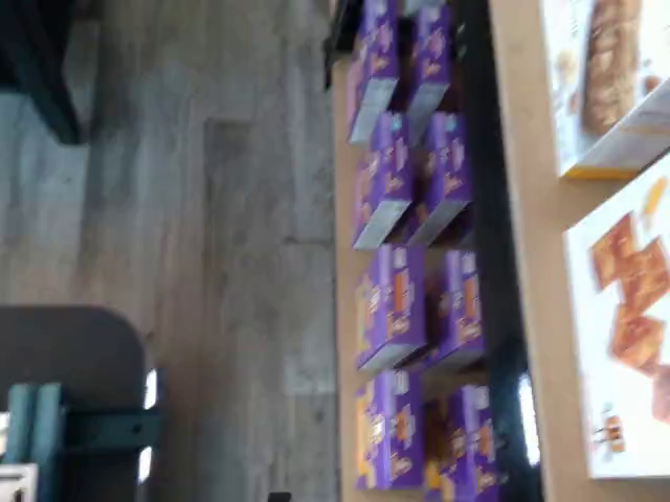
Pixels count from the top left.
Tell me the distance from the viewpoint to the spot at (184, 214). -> 1090 millimeters.
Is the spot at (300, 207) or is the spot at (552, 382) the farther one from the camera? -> The spot at (300, 207), I'd say.
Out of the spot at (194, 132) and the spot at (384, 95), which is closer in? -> That's the spot at (384, 95).
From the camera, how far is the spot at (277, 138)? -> Estimated at 1168 millimeters.
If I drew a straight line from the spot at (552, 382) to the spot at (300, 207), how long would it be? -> Approximately 823 millimeters.
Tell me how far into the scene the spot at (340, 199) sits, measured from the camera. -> That's 1080 millimeters.
